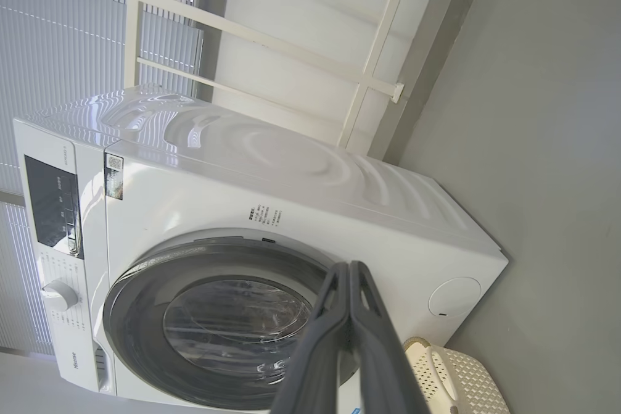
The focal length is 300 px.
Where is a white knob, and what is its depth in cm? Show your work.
Pixel: (59, 295)
Opposite edges: (50, 282), (67, 310)
Span in pixels = sqrt((67 - 50)^2 + (310 - 282)^2) = 33 px
True span: about 5.6 cm
Depth = focal length * true span / span in pixels = 300 * 5.6 / 33 = 50.9 cm
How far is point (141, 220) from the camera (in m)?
0.456
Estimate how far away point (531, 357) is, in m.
0.490
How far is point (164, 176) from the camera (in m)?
0.427
